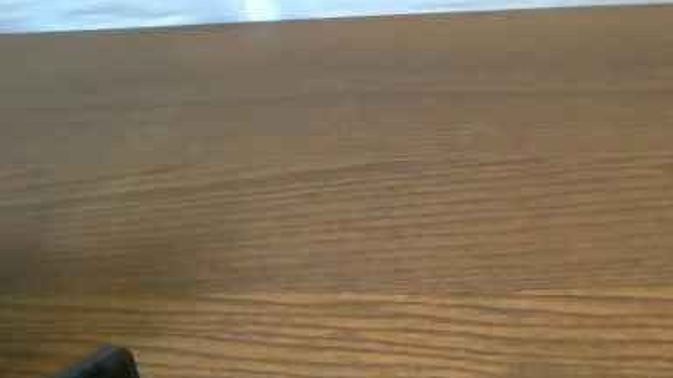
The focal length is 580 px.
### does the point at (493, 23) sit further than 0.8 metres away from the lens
no

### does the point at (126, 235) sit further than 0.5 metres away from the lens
no

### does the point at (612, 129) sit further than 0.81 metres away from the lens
no

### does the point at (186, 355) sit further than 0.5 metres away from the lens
no

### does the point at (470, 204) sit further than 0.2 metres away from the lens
yes

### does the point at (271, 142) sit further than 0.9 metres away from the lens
no

